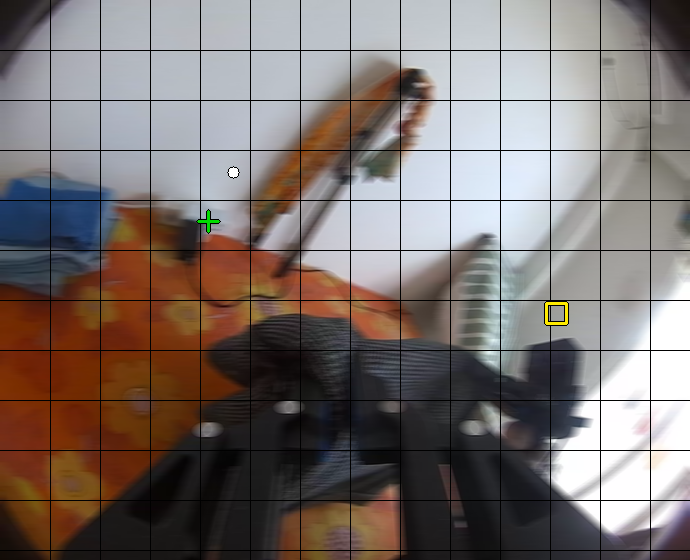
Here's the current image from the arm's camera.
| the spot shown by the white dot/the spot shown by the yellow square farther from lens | The spot shown by the yellow square. |
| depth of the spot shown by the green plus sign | 41.8 centimeters. |
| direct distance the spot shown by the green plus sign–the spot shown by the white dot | 10.8 centimeters. |
